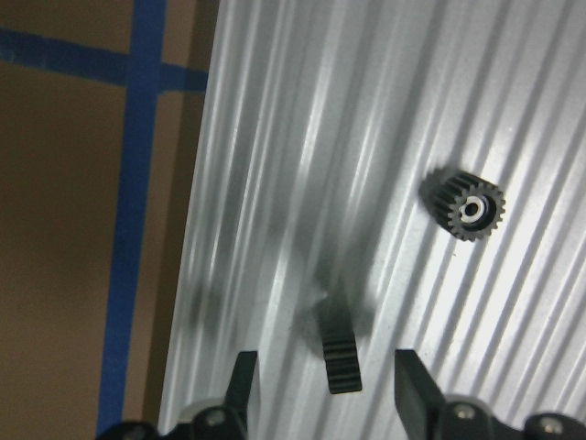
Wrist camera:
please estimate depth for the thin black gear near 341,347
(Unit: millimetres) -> 153 mm
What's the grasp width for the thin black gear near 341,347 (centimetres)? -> 1.1 cm
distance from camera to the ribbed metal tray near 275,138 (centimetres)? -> 14.2 cm
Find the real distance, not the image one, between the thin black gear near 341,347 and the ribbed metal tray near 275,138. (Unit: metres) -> 0.078 m
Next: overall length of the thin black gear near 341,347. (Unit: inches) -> 0.7 in
